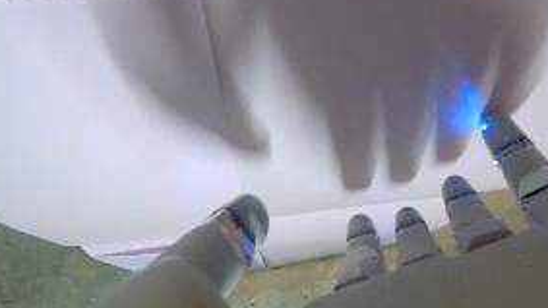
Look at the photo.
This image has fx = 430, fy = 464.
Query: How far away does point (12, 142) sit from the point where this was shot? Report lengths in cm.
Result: ~17.3 cm.
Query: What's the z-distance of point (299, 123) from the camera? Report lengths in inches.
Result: ~7.2 in.
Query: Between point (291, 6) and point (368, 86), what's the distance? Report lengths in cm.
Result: ~5.5 cm.
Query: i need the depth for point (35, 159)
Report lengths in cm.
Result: ~18.7 cm.
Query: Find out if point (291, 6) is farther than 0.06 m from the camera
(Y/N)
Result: Y.
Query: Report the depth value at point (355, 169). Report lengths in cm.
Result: ~24.4 cm.
